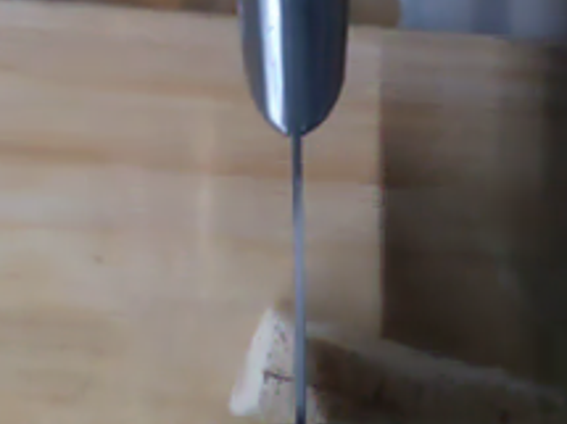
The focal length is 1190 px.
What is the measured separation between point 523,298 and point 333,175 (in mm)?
58

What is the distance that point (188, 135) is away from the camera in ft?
1.013

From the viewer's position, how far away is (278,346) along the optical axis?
0.305 m

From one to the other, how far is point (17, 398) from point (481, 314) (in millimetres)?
123

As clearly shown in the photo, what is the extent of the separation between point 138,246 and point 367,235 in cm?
6.0

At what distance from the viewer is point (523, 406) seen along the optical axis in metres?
0.304

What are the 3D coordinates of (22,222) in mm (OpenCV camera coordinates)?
(-68, 3, 314)

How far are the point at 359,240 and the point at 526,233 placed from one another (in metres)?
0.043

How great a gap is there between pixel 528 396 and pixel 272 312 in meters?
0.068

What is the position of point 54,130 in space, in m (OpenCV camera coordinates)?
(-0.060, -0.021, 0.311)

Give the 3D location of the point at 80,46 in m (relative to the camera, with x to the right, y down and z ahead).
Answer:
(-0.053, -0.043, 0.309)

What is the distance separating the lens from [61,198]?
0.313 meters

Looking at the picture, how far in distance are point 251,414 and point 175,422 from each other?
20mm

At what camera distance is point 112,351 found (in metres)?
0.315

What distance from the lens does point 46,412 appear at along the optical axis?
0.318m

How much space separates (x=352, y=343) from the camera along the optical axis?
306mm

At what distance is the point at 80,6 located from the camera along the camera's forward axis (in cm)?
30.9

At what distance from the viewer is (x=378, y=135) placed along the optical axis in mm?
305
